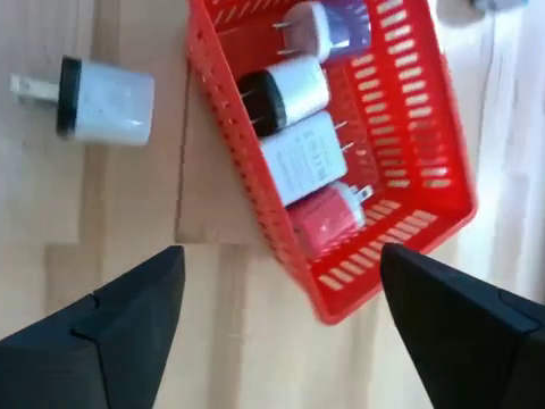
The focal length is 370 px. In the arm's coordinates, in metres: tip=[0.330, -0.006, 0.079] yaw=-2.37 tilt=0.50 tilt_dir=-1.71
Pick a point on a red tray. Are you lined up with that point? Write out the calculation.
Red tray: pixel (428, 125)
Going straight down, the gripper lands at: (205, 226)
Gap right in the image ≈ 0.117 m
Gap up in the image ≈ 0.054 m
Image right, in the arm's axes = (cos(yaw), sin(yaw)) = (cos(-2.37), sin(-2.37)) = (-0.717, -0.697)
Image up, in the arm's axes = (-sin(yaw), cos(yaw)) = (0.697, -0.717)
Move = gap right × image right + gap up × image up = 0.117 × (-0.717, -0.697) + 0.054 × (0.697, -0.717) = (-0.046, -0.120) m
Goal = tip + move = (0.330, -0.006) + (-0.046, -0.120) = (0.284, -0.126) m
Length of the move = √((-0.046)² + (-0.120)²) = 0.129 m
Lined up (within 0.02 m)? 0.129 ≥ 0.02, so no
